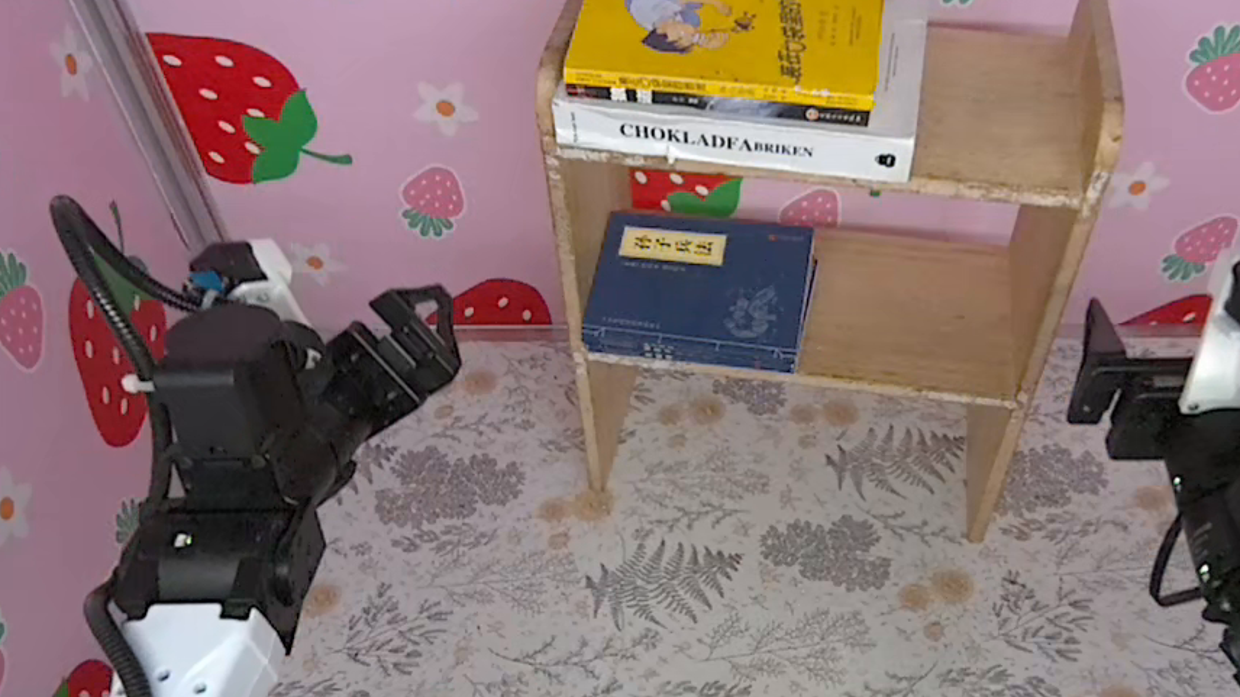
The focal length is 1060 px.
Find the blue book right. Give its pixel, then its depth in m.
(722, 293), 0.913 m
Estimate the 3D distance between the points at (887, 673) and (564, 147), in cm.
54.4
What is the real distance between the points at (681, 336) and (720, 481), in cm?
24.3
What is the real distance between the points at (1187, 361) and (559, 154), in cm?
45.0
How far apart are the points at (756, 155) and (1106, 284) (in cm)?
66.2
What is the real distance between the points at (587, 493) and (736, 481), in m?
0.156
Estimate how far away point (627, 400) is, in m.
1.179
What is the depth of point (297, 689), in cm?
96.1
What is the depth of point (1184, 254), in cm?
120.3
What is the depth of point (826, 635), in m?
0.995
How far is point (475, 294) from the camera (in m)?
1.243
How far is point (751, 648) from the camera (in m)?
0.985
